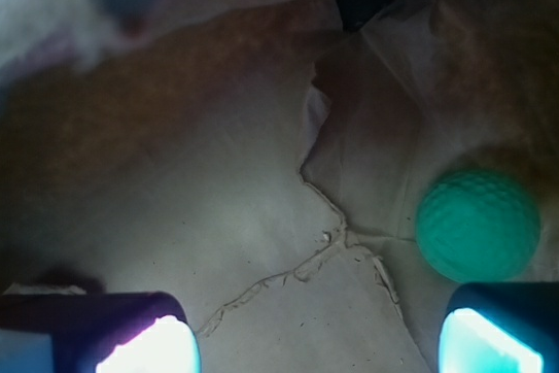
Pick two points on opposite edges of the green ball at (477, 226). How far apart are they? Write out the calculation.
True size ≈ 3.8 cm
Edge pixels: (416, 226), (539, 226)
Size in pixels = 539 - 416 = 123 px
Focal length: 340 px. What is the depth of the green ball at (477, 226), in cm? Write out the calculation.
Distance = focal length * true size / size in pixels = 340 * 3.8 / 123 = 10.5 cm
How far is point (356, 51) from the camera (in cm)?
13.0
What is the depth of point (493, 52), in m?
0.108
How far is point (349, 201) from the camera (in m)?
0.135
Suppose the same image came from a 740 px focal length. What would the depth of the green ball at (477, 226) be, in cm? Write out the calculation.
Distance = focal length * true size / size in pixels = 740 * 3.8 / 123 = 22.9 cm
